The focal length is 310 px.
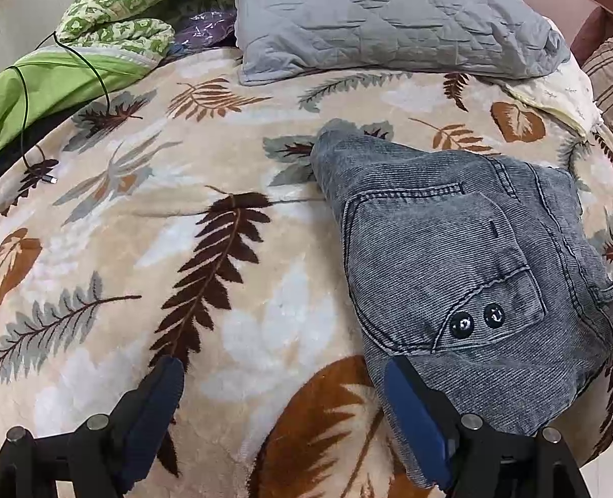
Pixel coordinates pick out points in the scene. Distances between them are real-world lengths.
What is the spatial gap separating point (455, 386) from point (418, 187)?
0.14m

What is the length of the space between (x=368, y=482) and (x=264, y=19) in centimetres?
57.8

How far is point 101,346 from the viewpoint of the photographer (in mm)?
182

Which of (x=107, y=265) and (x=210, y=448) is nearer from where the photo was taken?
(x=210, y=448)

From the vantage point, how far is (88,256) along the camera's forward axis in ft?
0.75

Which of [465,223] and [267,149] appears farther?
[267,149]

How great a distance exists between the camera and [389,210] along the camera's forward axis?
192 millimetres

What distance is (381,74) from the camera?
444 millimetres

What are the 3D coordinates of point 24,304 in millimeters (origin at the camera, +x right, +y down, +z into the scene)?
(-268, 46, 201)

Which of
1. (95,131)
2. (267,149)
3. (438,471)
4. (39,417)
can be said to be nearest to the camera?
(438,471)

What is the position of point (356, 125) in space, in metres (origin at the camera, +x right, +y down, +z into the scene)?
(0.062, -0.150, 0.352)

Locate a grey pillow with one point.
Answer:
(384, 5)

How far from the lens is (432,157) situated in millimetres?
224

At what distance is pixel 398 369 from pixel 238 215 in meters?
0.19

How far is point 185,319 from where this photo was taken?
0.20 m

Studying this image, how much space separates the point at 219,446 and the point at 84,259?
0.665ft

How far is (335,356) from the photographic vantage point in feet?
0.60

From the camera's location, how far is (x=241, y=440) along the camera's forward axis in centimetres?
15.2

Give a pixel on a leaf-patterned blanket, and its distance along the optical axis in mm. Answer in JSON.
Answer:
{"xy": [92, 253], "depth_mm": 230}
